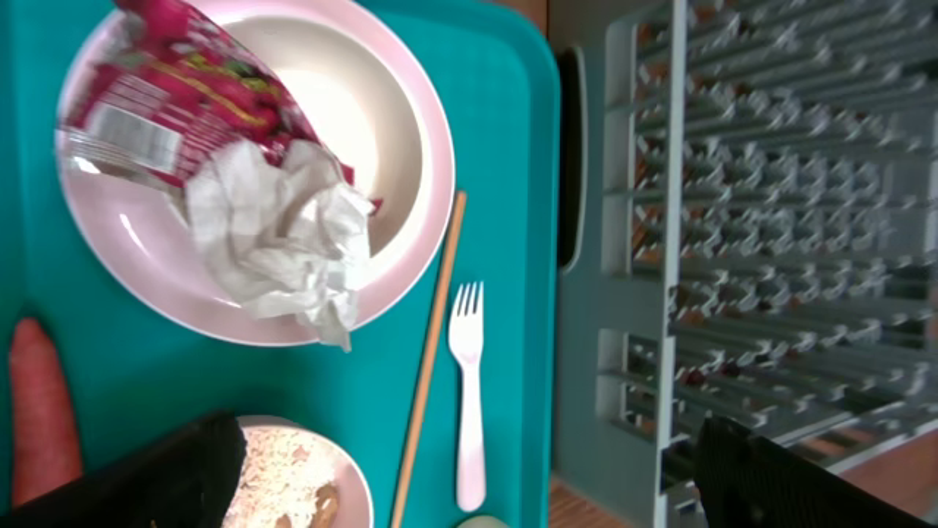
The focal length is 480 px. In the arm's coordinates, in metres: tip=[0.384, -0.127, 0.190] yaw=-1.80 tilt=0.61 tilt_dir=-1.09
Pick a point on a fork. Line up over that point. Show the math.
Fork: pixel (466, 307)
Where the gripper would land: (334, 326)
Error right in the image ~ 0.101 m
Error up in the image ~ -0.009 m (as if seen from straight overhead; perspective puts the point's pixel above the landing spot)
Image right, in the arm's axes = (cos(yaw), sin(yaw)) = (cos(-1.80), sin(-1.80)) = (-0.227, -0.974)
Image up, in the arm's axes = (-sin(yaw), cos(yaw)) = (0.974, -0.227)
Move = error right * image right + error up * image up = 0.101 * (-0.227, -0.974) + (-0.009) * (0.974, -0.227) = (-0.032, -0.096) m
New position = tip + move = (0.384, -0.127) + (-0.032, -0.096) = (0.352, -0.223) m
Distance to move = sqrt((-0.032)**2 + (-0.096)**2) = 0.101 m
Lined up before moving (within 0.02 m)? 0.101 >= 0.02, so no
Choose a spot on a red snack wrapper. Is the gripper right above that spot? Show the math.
Red snack wrapper: pixel (183, 94)
Where the gripper would land: (334, 326)
Error right in the image ~ -0.054 m
Error up in the image ~ 0.090 m
Image right, in the arm's axes = (cos(yaw), sin(yaw)) = (cos(-1.80), sin(-1.80)) = (-0.227, -0.974)
Image up, in the arm's axes = (-sin(yaw), cos(yaw)) = (0.974, -0.227)
Move = error right * image right + error up * image up = -0.054 * (-0.227, -0.974) + 0.090 * (0.974, -0.227) = (0.100, 0.032) m
New position = tip + move = (0.384, -0.127) + (0.100, 0.032) = (0.484, -0.095) m
Distance to move = sqrt(0.100**2 + 0.032**2) = 0.105 m
Lined up (within 0.02 m)? 0.105 >= 0.02, so no
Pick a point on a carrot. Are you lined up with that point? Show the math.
Carrot: pixel (47, 453)
Where the gripper would land: (334, 326)
Error right in the image ~ -0.112 m
Error up in the image ~ -0.057 m
Image right, in the arm's axes = (cos(yaw), sin(yaw)) = (cos(-1.80), sin(-1.80)) = (-0.227, -0.974)
Image up, in the arm's axes = (-sin(yaw), cos(yaw)) = (0.974, -0.227)
Move = error right * image right + error up * image up = -0.112 * (-0.227, -0.974) + (-0.057) * (0.974, -0.227) = (-0.030, 0.122) m
New position = tip + move = (0.384, -0.127) + (-0.030, 0.122) = (0.354, -0.005) m
Distance to move = sqrt((-0.030)**2 + 0.122**2) = 0.126 m
Lined up (within 0.02 m)? 0.126 >= 0.02, so no
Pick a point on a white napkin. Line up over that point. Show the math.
White napkin: pixel (279, 219)
Where the gripper would land: (334, 326)
Error right in the image ~ -0.021 m
Error up in the image ~ 0.044 m
Image right, in the arm's axes = (cos(yaw), sin(yaw)) = (cos(-1.80), sin(-1.80)) = (-0.227, -0.974)
Image up, in the arm's axes = (-sin(yaw), cos(yaw)) = (0.974, -0.227)
Move = error right * image right + error up * image up = -0.021 * (-0.227, -0.974) + 0.044 * (0.974, -0.227) = (0.048, 0.010) m
New position = tip + move = (0.384, -0.127) + (0.048, 0.010) = (0.432, -0.117) m
Distance to move = sqrt(0.048**2 + 0.010**2) = 0.049 m
Lined up before moving (within 0.02 m)? 0.049 >= 0.02, so no
